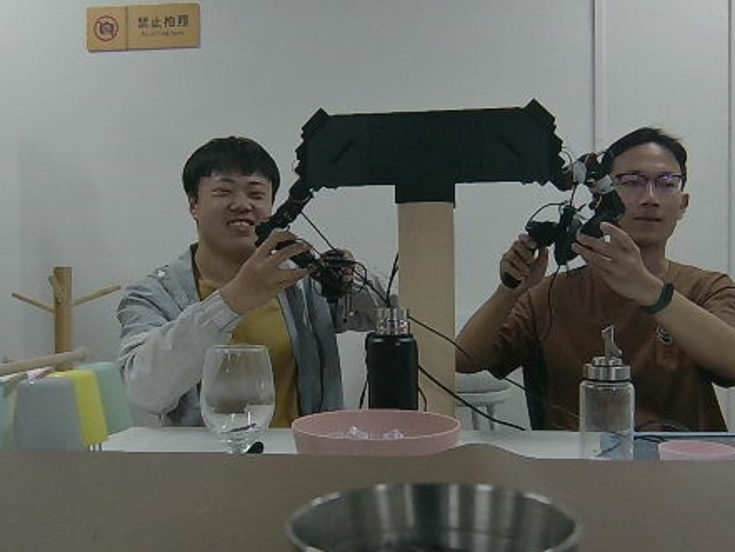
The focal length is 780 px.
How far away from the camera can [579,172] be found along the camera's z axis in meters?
1.324

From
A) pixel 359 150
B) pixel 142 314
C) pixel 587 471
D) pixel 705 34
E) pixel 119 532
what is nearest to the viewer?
pixel 119 532

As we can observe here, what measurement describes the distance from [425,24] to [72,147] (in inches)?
50.65

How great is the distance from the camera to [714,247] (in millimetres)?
2576

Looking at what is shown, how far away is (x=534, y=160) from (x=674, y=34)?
162.7cm

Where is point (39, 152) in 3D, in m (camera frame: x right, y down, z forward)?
(-1.148, -0.431, 2.700)

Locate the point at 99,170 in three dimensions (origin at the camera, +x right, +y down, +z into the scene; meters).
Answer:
(-0.933, -0.365, 2.690)

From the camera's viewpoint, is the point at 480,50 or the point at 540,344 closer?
the point at 540,344

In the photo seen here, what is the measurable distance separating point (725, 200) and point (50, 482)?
8.094 ft

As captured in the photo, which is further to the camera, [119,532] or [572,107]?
[572,107]

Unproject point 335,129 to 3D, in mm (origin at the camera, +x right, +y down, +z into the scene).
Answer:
(-53, -245, 1310)

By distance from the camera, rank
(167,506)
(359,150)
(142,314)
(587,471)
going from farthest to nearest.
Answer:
(142,314) → (359,150) → (587,471) → (167,506)

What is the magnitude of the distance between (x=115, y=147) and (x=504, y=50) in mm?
1364

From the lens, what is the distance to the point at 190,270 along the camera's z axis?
64.50 inches

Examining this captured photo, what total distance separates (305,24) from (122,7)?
641 mm

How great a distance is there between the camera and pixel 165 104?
2683 millimetres

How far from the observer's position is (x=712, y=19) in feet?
8.515

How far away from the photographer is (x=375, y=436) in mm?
956

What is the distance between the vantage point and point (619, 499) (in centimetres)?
54.9

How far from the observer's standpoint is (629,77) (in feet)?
8.554

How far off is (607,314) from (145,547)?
4.390ft

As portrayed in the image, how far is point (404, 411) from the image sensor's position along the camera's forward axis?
0.983 metres

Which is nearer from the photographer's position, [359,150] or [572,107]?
[359,150]
